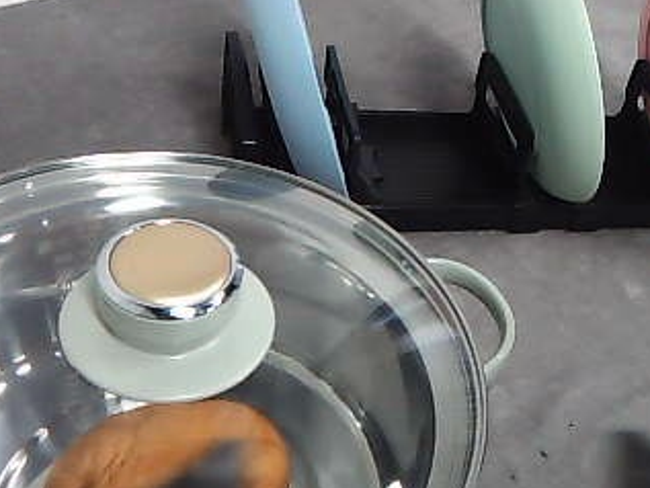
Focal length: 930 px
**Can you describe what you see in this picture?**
I see a pot with a clear glass lid and a pale green knob on a grey surface, a brown-orange object at the bottom edge, and a black rack behind the pot holding blue and green plate-like items upright.

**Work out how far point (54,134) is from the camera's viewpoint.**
0.664 m

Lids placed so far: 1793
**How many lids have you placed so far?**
I have placed 1793 lids so far.

